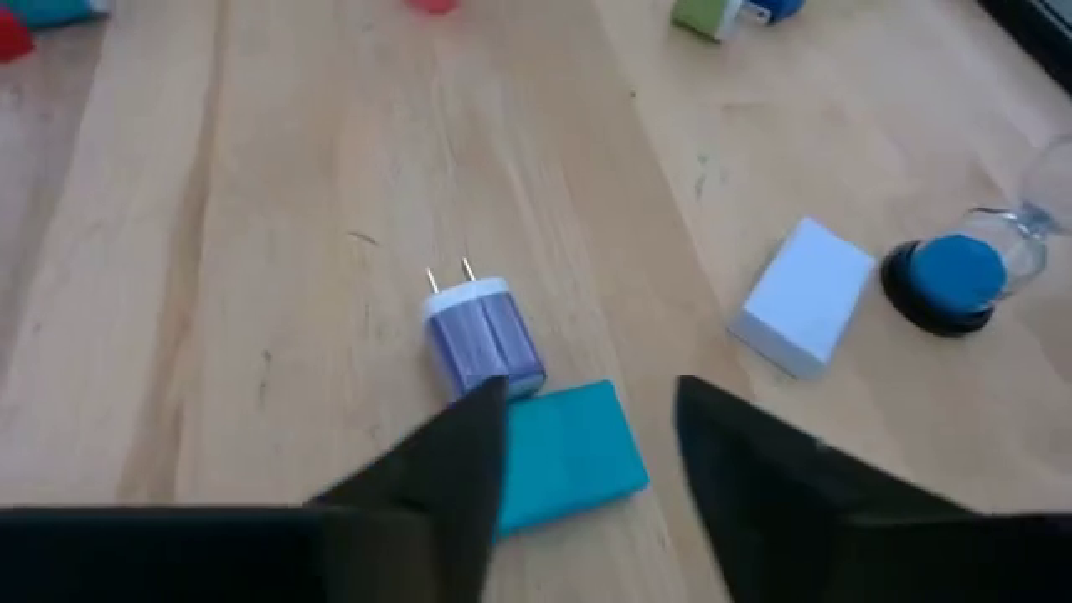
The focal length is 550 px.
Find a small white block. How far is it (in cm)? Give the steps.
Position in the image: (791, 324)
Edges: (765, 273), (847, 325)
Span in pixels = √((847 - 765)² + (325 - 273)²) = 97 px
True span ≈ 3.5 cm
Distance = focal length · true span / span in pixels = 550 · 3.5 / 97 = 19.8 cm
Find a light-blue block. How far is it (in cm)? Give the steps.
Position in the image: (575, 466)
Edges: (541, 398), (575, 512)
Span in pixels = √((575 - 541)² + (512 - 398)²) = 119 px
True span ≈ 3.4 cm
Distance = focal length · true span / span in pixels = 550 · 3.4 / 119 = 15.7 cm
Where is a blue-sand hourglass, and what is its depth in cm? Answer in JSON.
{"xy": [950, 273], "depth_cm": 21.6}
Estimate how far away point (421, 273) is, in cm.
20.0
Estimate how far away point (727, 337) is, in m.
0.209
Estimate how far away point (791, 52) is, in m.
0.318
